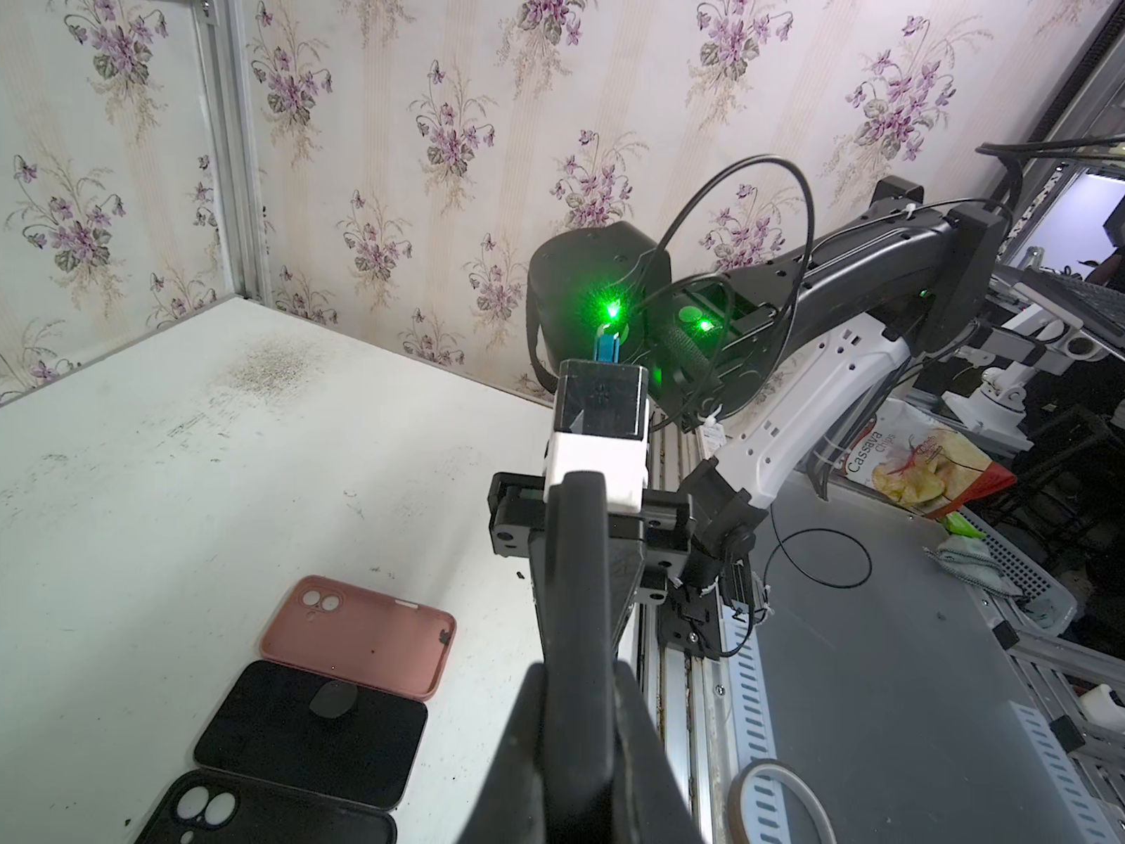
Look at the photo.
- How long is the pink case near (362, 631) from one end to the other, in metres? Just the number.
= 0.154
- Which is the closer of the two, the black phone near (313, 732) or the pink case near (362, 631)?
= black phone
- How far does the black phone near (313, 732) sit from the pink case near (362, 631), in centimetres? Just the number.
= 8.1
